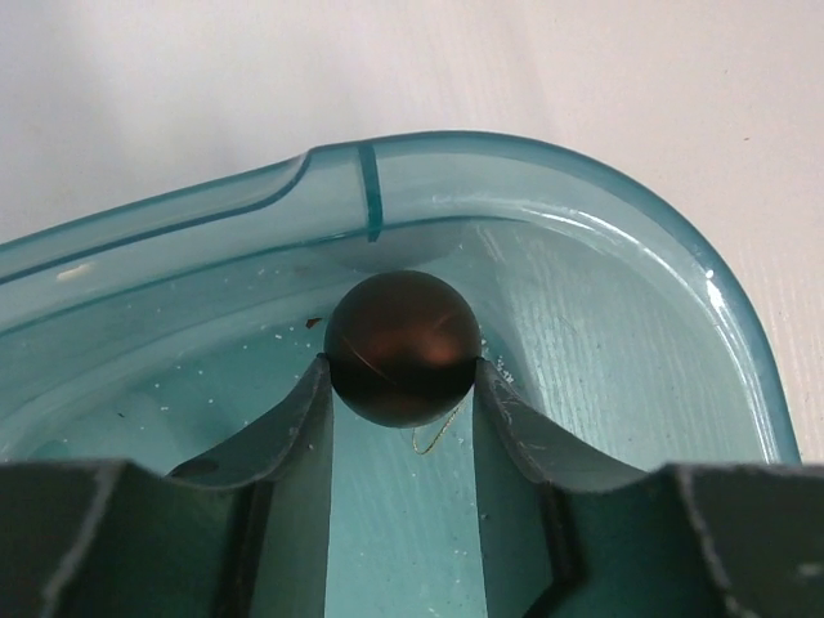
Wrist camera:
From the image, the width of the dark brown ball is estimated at 0.045 m.
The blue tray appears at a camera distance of 0.207 m.
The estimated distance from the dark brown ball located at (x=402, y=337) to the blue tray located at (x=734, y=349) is 0.154 m.
